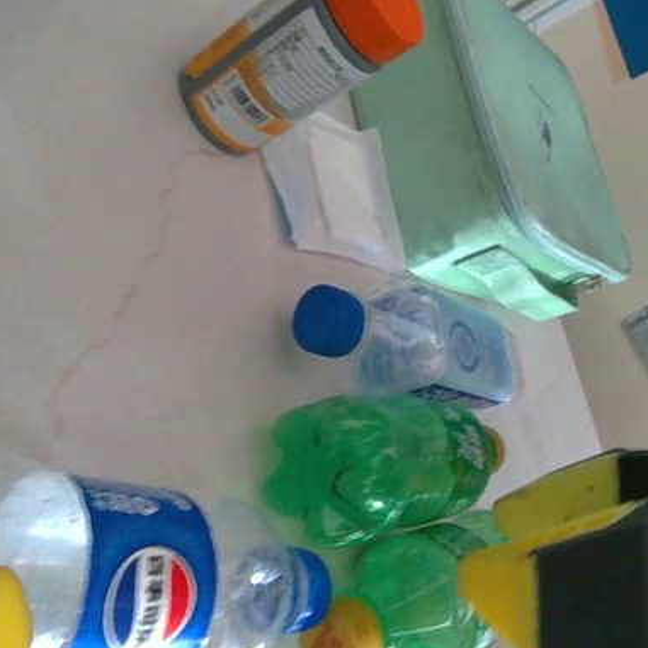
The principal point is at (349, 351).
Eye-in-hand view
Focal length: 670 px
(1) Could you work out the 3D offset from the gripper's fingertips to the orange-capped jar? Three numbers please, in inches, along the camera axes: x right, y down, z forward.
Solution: -0.2, -6.7, 7.0
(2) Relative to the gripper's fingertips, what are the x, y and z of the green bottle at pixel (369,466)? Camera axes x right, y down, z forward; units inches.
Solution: 0.2, 0.4, 6.6
